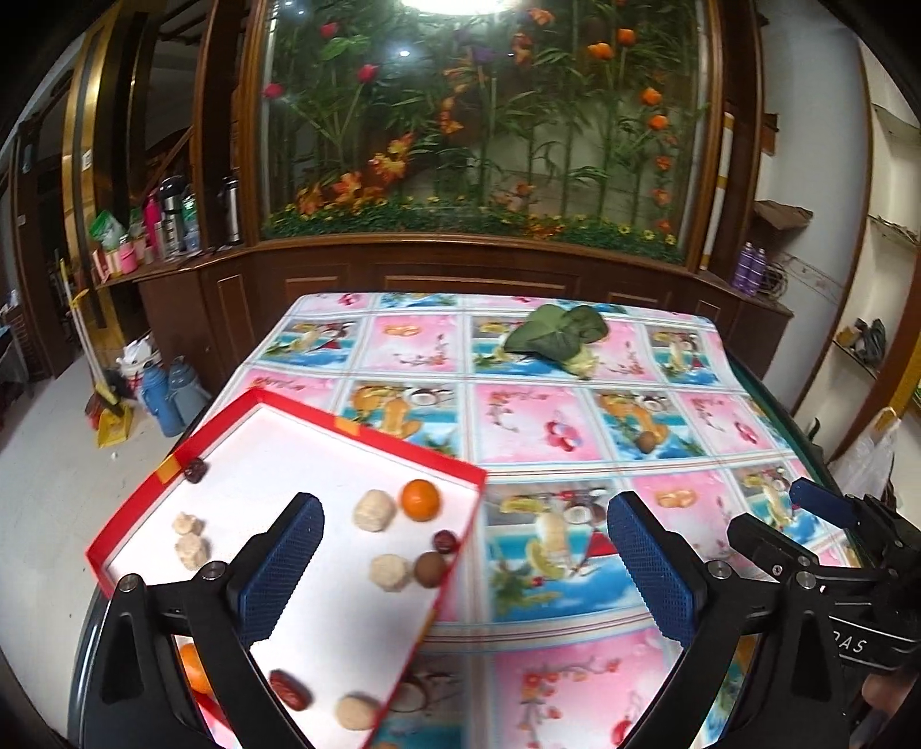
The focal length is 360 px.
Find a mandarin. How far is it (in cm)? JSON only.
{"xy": [421, 500], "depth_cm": 28.2}
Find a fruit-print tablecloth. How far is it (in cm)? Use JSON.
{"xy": [553, 415], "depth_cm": 42.6}
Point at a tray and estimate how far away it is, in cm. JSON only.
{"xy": [369, 434], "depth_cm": 33.7}
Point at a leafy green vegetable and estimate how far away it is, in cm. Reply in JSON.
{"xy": [556, 335], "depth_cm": 50.4}
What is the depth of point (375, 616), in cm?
22.3
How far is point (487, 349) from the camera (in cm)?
54.0
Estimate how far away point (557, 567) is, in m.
0.268
